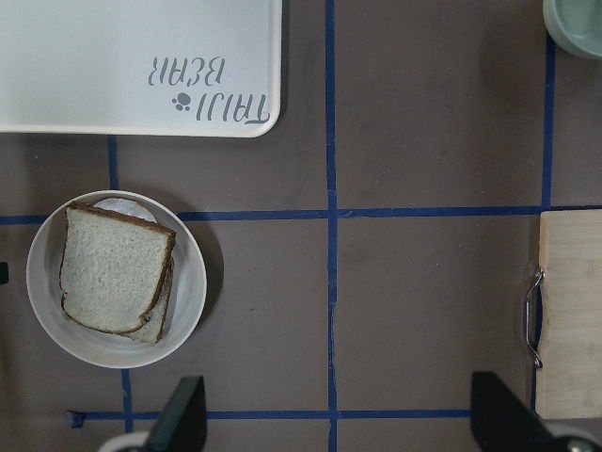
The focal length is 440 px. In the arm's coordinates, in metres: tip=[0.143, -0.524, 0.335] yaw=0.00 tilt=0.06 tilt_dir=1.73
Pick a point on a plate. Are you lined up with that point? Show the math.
Plate: at (101, 348)
Spot straight below the gripper: (317, 262)
Offset right in the picture ~ -0.251 m
Offset up in the picture ~ -0.094 m
Picture right, in the arm's axes = (cos(yaw), sin(yaw)) = (cos(0.00), sin(0.00)) = (1.000, 0.000)
Picture up, in the arm's axes = (-sin(yaw), cos(yaw)) = (0.000, 1.000)
Move = offset right * picture right + offset up * picture up = -0.251 * (1.000, 0.000) + (-0.094) * (0.000, 1.000) = (-0.251, -0.094) m
Goal = tip + move = (0.143, -0.524) + (-0.251, -0.094) = (-0.108, -0.618) m
Distance to move = sqrt((-0.251)**2 + (-0.094)**2) = 0.268 m
Lined up (within 0.02 m)? 0.268 >= 0.02, so no
